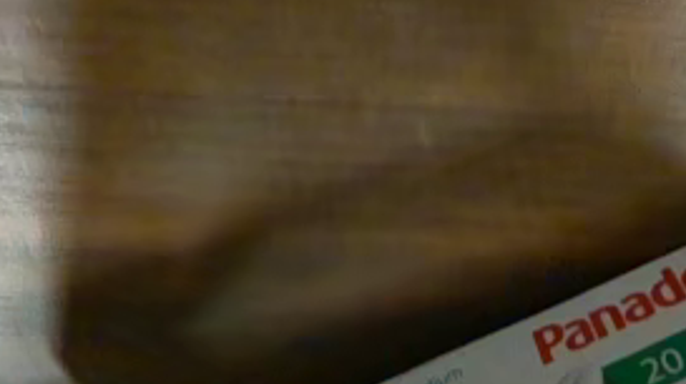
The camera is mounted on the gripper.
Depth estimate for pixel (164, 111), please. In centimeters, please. 8.2 centimeters
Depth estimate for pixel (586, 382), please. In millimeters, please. 81 millimeters
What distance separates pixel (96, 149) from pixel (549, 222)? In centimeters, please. 4.8 centimeters
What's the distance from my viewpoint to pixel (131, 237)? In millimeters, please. 91 millimeters
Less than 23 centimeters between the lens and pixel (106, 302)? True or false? true
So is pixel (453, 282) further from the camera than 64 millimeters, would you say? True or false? true
